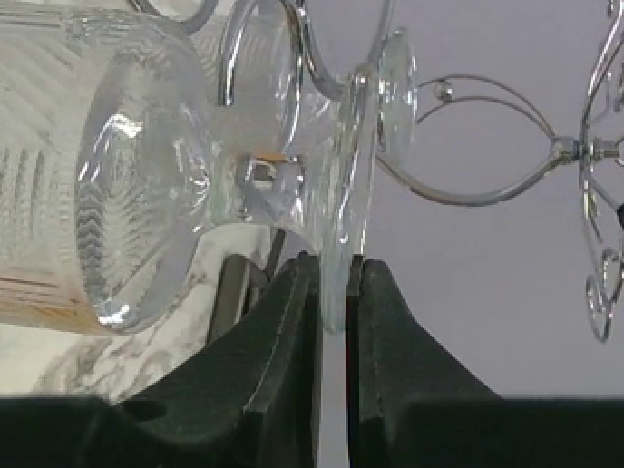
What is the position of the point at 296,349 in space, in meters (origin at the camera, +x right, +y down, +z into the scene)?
(-0.002, 0.015, 0.097)

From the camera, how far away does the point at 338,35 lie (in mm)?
742

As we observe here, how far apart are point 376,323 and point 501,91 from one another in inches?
25.56

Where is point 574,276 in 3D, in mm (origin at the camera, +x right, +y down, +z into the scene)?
(275, 45, 729)

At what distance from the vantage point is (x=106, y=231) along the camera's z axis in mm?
135

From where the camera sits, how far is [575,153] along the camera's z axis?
1.485 ft

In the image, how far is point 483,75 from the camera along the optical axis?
707 mm

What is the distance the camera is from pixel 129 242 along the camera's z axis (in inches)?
5.54

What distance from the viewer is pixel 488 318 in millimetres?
773

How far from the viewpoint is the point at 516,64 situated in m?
0.69

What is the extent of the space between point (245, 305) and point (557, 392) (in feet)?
1.17

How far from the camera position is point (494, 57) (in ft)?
2.29

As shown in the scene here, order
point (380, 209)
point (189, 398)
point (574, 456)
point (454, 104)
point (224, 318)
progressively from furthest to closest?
point (380, 209) > point (454, 104) > point (224, 318) > point (189, 398) > point (574, 456)

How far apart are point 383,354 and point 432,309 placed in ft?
2.34

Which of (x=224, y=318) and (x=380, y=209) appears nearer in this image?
(x=224, y=318)

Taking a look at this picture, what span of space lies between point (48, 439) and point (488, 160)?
72.6cm

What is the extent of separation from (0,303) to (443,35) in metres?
0.64

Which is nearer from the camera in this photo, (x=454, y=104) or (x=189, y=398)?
(x=189, y=398)

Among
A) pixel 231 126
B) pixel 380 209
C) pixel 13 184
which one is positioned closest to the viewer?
pixel 13 184

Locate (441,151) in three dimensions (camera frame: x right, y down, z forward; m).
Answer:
(0.138, -0.088, 0.743)

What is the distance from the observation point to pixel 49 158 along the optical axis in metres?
0.13

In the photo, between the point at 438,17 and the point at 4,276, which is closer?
the point at 4,276
